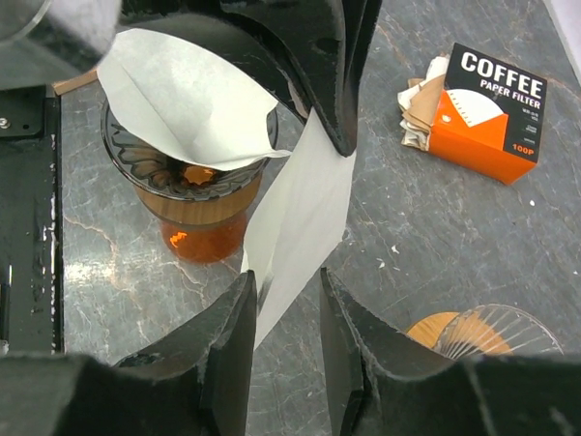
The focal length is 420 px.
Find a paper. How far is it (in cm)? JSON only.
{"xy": [192, 106], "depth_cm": 28.7}
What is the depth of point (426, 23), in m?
0.59
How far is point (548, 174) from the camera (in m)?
0.55
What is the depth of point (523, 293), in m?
0.49
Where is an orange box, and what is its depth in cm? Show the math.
Location: (488, 118)
Endpoints: (469, 168), (511, 66)
Size in pixels = sqrt((511 - 469)^2 + (168 - 66)^2) = 110 px
Actual size ≈ 13.8 cm
Distance = focal length * actual size / size in pixels = 420 * 13.8 / 110 = 52.7 cm
